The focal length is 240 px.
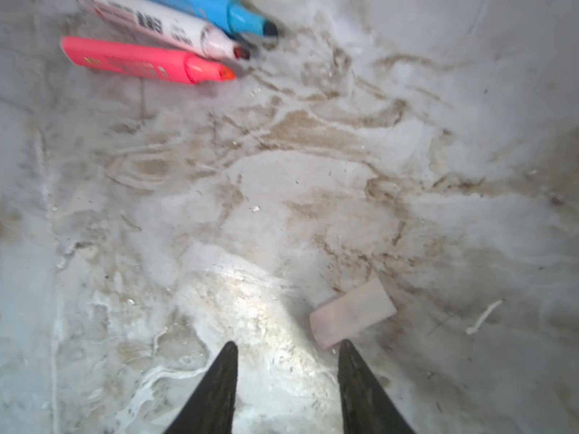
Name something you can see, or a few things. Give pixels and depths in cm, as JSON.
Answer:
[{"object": "white-barrelled pen", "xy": [171, 28], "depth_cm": 12.7}, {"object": "pale pen cap", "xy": [352, 314], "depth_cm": 11.5}]

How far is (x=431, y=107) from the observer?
10.7 cm

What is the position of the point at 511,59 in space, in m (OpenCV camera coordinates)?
(0.091, -0.060, 0.099)

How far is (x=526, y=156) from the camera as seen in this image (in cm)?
9.8

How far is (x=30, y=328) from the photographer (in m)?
0.177

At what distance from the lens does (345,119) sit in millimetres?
117

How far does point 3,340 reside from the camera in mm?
185

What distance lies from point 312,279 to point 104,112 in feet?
0.545

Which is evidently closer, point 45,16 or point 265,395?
point 265,395

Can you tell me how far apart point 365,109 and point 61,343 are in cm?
23.8

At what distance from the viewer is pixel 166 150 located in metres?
0.145

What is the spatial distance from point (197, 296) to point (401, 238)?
0.365 ft

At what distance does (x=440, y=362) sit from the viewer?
0.105m

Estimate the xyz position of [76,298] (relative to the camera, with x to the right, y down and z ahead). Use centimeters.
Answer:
(-14.4, 5.1, 16.4)

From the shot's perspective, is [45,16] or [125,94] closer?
[125,94]

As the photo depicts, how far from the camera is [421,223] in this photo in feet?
0.354

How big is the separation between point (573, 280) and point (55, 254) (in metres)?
0.283

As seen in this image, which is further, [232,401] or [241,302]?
[241,302]
